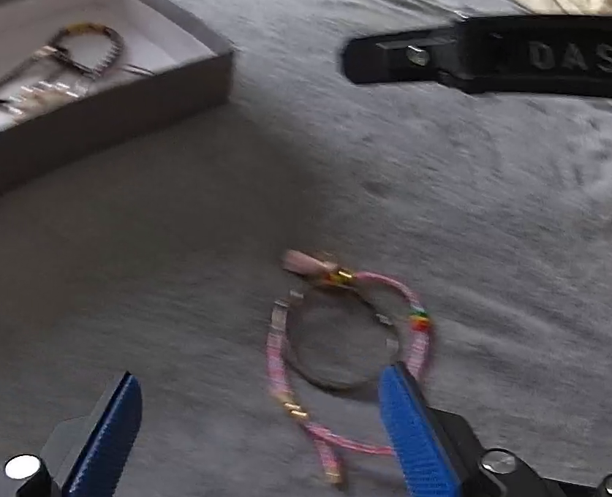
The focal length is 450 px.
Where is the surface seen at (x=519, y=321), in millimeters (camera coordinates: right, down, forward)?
(100, 33, 191)

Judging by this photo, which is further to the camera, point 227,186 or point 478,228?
point 478,228

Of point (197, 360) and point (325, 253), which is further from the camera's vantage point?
point (325, 253)

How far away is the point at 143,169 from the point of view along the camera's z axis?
0.655 ft

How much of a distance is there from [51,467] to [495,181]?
0.866 ft

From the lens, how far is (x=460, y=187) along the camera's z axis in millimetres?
243

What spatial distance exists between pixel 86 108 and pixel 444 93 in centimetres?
25.0

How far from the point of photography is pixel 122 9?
0.942 feet

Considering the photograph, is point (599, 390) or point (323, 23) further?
point (323, 23)

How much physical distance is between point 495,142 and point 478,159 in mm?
37

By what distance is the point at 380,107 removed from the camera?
27.4 centimetres

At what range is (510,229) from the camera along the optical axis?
23.2 centimetres

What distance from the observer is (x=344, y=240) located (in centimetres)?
19.9

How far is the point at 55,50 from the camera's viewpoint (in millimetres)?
246

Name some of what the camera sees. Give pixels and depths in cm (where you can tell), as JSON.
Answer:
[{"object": "pink cord bracelet", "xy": [278, 365]}, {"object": "grey bedcover", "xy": [409, 145], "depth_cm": 25.6}, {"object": "thin metal bangle", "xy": [335, 386]}]

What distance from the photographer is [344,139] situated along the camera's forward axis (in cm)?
24.3

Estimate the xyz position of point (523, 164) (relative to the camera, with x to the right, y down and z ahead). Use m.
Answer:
(0.151, -0.058, 0.282)

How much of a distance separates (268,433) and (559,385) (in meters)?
0.131
